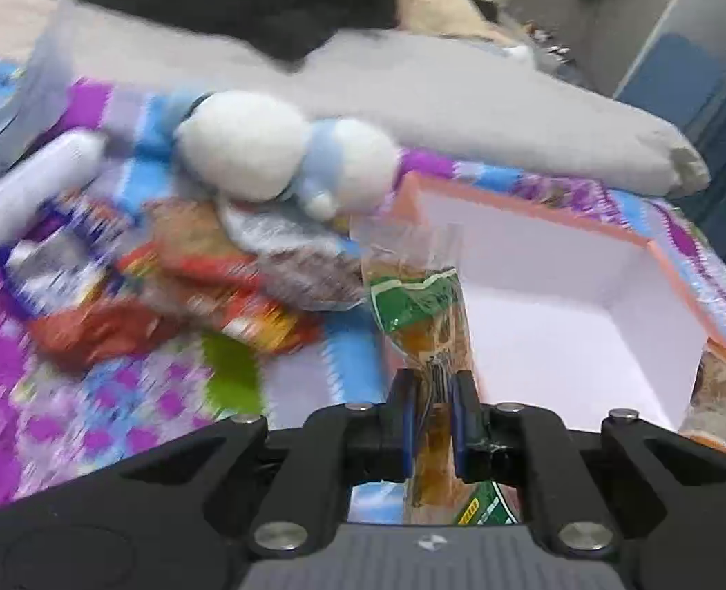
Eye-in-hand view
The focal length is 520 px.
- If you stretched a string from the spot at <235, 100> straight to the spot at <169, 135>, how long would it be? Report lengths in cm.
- I'd say 9.3 cm.
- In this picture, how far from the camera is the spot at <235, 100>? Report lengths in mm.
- 484 mm, roughly.
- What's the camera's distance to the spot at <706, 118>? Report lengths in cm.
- Approximately 205.3 cm.
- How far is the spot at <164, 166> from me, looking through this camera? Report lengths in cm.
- 52.9 cm, roughly.
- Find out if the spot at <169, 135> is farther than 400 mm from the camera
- Yes.
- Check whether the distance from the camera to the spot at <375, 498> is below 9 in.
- No.
